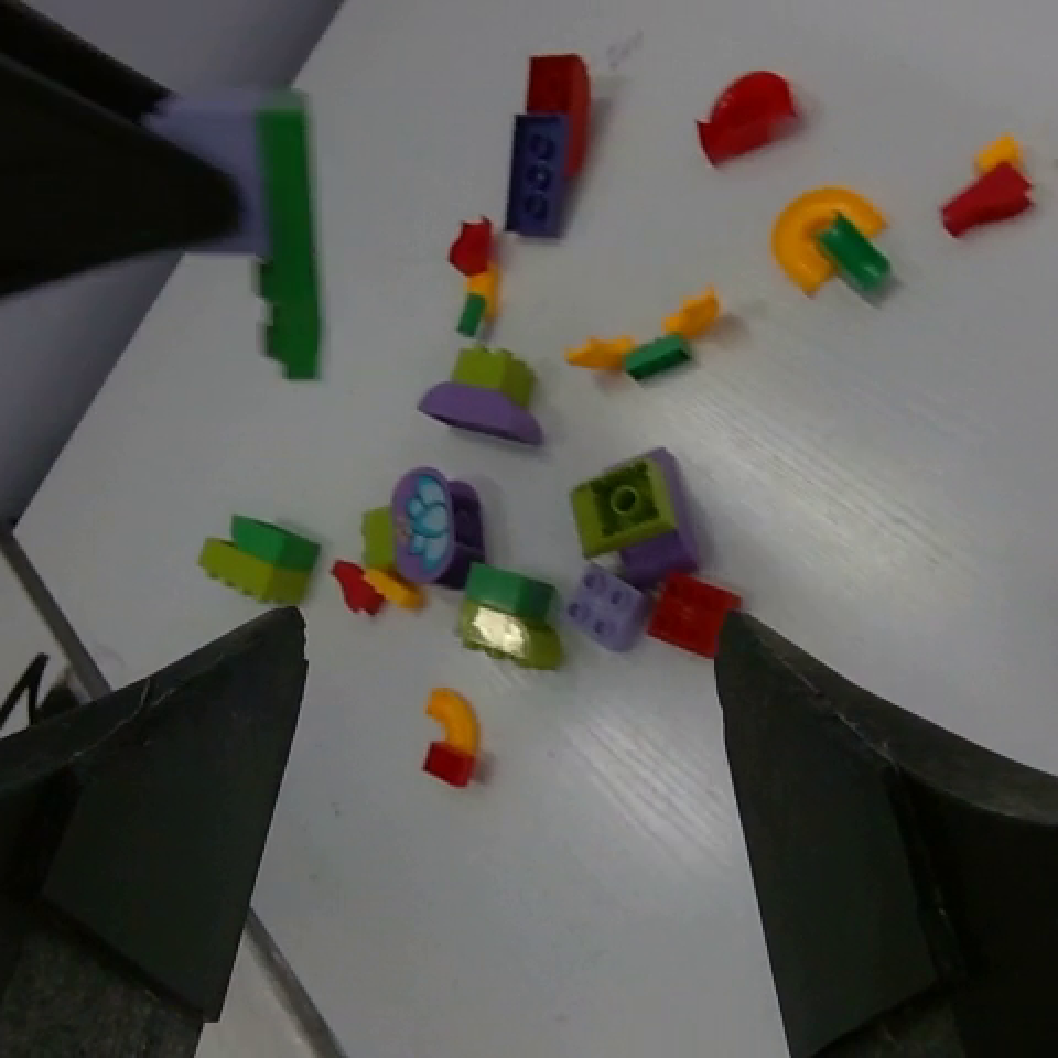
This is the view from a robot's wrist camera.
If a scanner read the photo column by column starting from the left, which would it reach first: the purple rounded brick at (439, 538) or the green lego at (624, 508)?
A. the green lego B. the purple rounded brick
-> B
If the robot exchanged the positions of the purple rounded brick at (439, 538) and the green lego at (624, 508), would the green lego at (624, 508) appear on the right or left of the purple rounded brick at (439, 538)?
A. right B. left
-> B
